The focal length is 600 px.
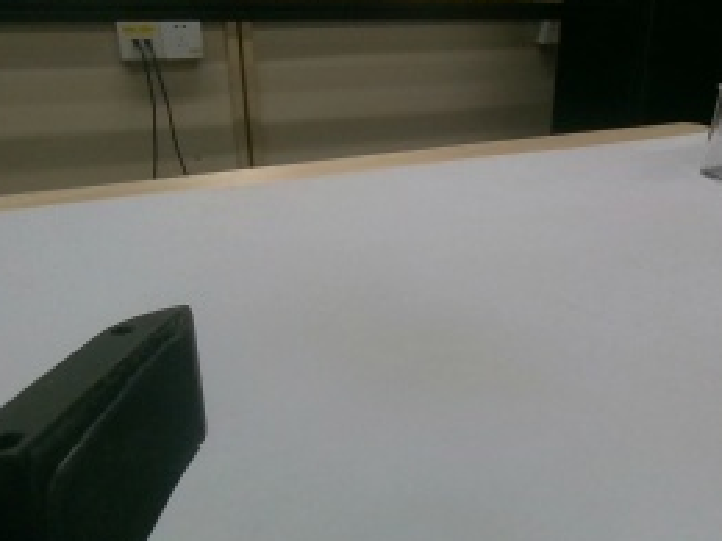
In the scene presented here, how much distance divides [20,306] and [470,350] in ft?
0.703

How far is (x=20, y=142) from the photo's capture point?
1.357 metres

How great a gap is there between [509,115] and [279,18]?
2.623ft

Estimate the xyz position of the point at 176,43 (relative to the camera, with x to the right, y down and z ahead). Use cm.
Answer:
(-40.0, -49.8, 138.3)

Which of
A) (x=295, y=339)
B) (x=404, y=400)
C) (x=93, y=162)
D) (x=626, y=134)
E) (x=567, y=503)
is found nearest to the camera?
(x=567, y=503)

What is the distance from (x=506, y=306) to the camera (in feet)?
0.985

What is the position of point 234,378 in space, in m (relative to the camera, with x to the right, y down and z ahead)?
(-0.051, 0.044, 0.250)

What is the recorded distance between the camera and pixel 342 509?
0.623ft

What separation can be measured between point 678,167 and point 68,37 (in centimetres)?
124.9

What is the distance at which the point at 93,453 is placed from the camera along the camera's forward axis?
6.6 centimetres

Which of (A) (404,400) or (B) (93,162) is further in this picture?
(B) (93,162)

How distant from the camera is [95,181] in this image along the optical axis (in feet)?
4.766

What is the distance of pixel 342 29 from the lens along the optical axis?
1.553 m

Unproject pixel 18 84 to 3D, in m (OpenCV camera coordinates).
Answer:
(-0.694, -0.378, 1.311)

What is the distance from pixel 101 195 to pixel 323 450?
0.356 m

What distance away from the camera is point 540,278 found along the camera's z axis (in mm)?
326

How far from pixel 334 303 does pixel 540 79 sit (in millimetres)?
1780

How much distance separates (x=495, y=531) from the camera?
181 millimetres

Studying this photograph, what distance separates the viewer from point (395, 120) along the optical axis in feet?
5.667

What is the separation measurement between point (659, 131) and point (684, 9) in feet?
2.929

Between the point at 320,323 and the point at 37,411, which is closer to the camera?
the point at 37,411

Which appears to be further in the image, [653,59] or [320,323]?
[653,59]

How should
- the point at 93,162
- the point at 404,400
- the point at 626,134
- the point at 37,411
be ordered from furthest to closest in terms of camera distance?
the point at 93,162 → the point at 626,134 → the point at 404,400 → the point at 37,411
